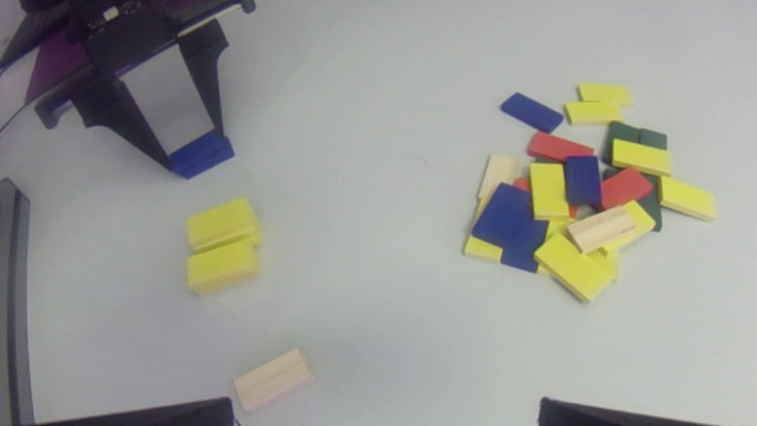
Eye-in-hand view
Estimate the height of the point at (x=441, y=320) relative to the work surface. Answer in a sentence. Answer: Its height is 0.0 centimeters.
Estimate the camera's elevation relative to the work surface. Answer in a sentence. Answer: The camera is at 24.5 centimeters.
